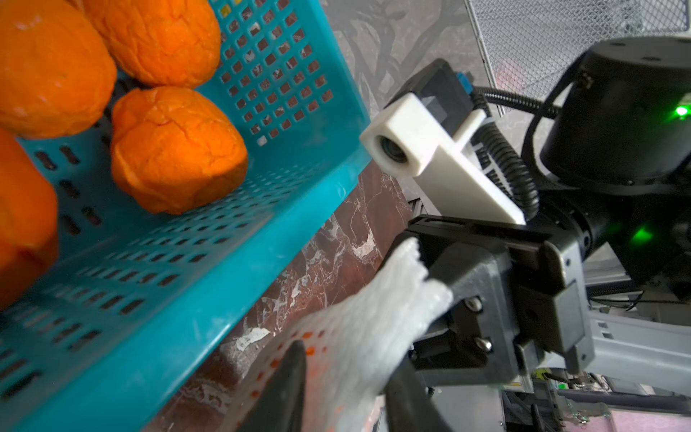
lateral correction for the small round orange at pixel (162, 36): left
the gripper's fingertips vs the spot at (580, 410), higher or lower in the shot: higher
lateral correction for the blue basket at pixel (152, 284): left
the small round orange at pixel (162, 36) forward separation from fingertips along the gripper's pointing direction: 9 centimeters
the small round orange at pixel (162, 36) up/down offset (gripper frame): up by 11 centimeters
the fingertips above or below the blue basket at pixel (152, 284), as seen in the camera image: below
